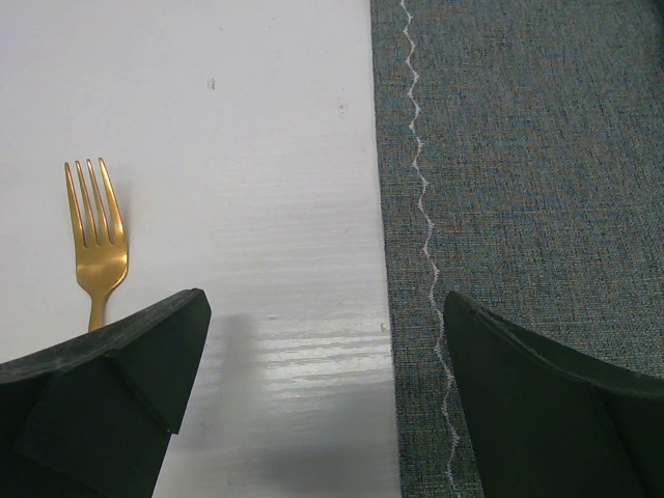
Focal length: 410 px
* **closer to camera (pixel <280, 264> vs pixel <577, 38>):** pixel <280, 264>
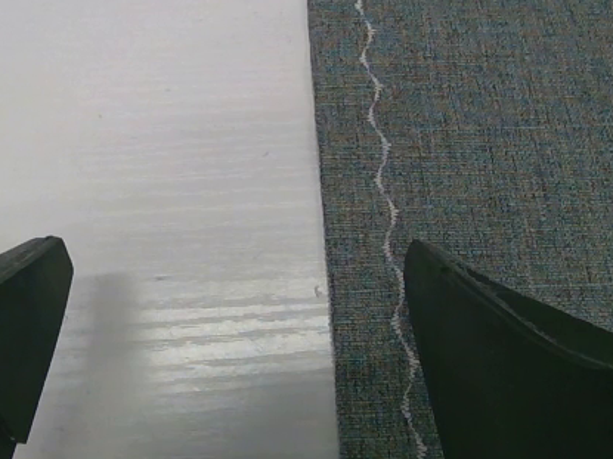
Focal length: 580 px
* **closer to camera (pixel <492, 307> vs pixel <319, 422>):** pixel <492, 307>
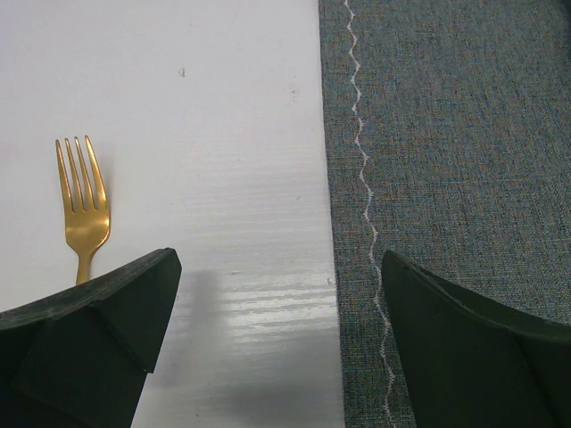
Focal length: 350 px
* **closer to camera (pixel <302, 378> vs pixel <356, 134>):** pixel <302, 378>
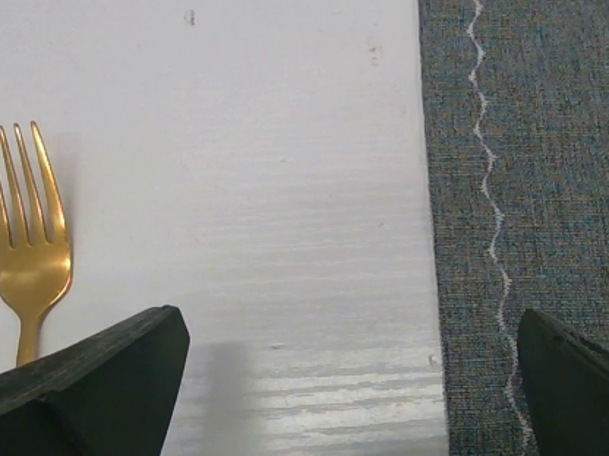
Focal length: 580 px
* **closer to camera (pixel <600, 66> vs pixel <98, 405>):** pixel <98, 405>
